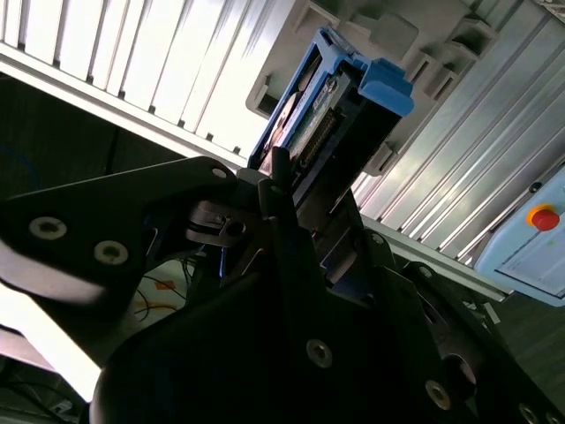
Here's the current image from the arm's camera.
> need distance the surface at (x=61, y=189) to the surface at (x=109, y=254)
2.2 centimetres.
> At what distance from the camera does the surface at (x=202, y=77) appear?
42.4 centimetres.
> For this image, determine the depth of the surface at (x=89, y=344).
6.5 centimetres.
